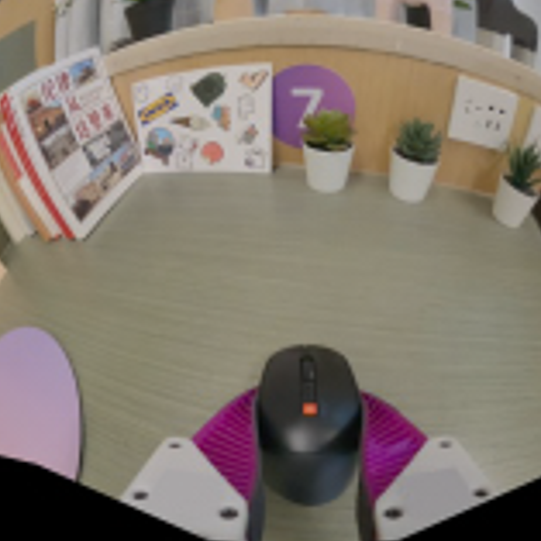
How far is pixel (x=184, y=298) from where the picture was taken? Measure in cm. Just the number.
26.7

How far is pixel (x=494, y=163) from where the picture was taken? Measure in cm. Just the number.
30.7

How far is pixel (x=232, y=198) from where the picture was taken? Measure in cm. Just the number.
36.3

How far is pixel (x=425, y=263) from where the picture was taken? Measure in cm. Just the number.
27.0

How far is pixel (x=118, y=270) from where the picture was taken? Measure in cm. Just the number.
29.9

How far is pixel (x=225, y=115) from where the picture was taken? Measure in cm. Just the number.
35.5

